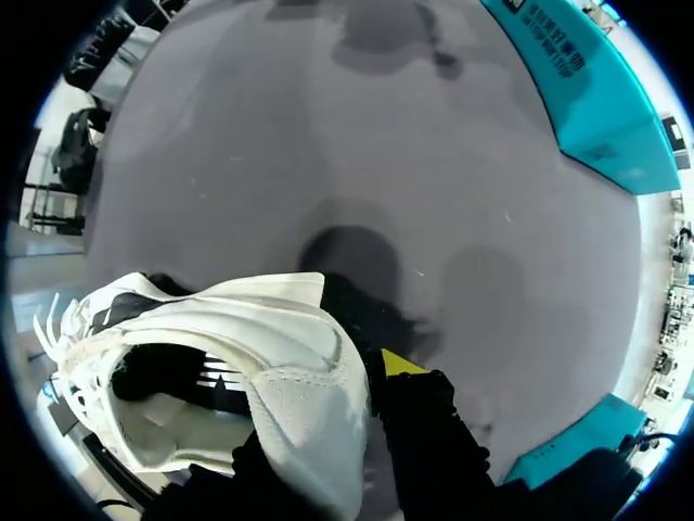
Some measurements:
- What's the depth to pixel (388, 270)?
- 156mm.
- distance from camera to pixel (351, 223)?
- 152mm.
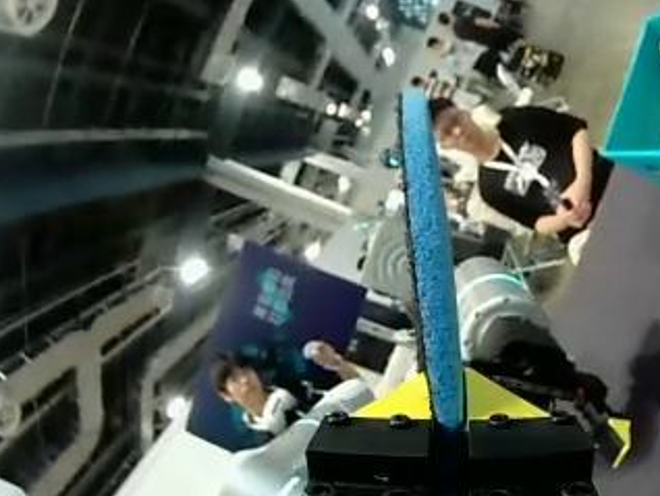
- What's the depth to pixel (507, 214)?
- 1719mm.
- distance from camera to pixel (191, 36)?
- 5611mm.
